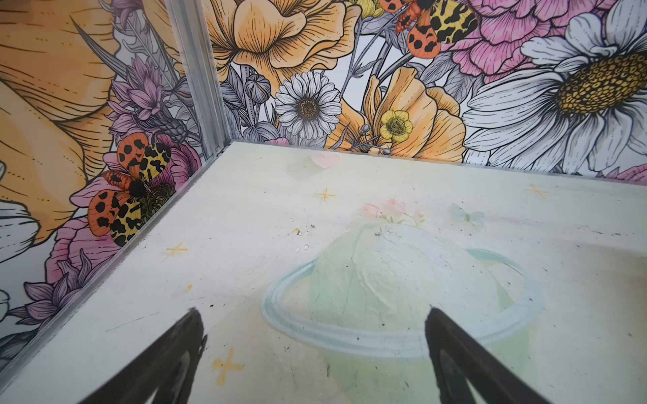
Along the camera's viewing axis, the surface at column 234, row 196 is 32.9cm out.
Along the camera's viewing axis, the surface at column 508, row 54 is 33.5cm out.
Along the camera's viewing axis, the surface at column 461, row 216 is 30.8cm out.
Along the camera's viewing axis, the surface at column 240, row 313 is 20.6cm out.
Along the camera's viewing axis, the surface at column 46, row 320 is 23.8cm out.
